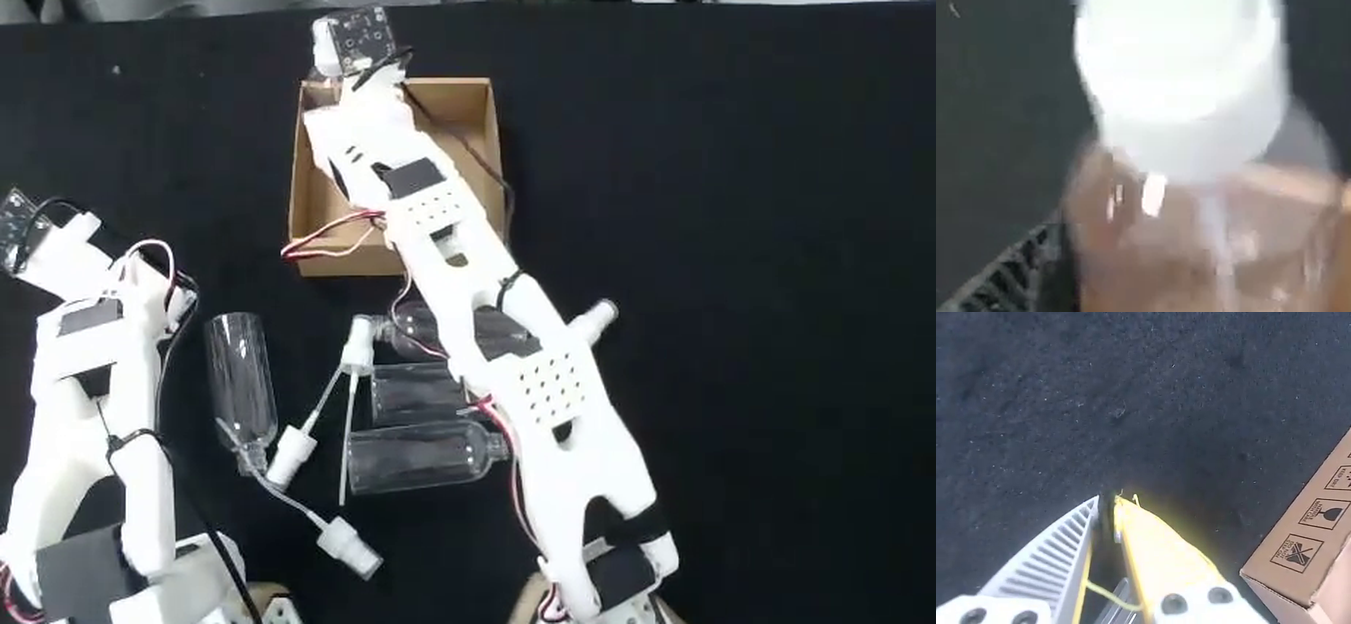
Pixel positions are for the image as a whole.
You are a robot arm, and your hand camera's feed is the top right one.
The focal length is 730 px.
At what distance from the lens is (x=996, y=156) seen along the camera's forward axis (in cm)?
22.5

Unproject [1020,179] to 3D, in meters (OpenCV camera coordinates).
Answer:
(-0.037, 0.007, 0.220)

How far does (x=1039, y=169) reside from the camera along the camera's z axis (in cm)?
22.0

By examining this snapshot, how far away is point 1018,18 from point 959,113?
1.68 inches

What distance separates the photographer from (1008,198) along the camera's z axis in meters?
0.216

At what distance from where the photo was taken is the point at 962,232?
0.696 feet

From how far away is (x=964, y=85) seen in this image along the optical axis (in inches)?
9.58

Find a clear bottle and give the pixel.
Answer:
(1199, 293)

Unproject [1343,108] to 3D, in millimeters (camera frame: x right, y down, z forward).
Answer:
(60, -14, 217)

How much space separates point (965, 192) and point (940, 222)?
12 millimetres

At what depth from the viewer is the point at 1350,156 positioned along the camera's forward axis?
208mm

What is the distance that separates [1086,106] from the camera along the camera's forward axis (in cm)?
23.1

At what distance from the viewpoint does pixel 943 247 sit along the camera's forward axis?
0.210 metres
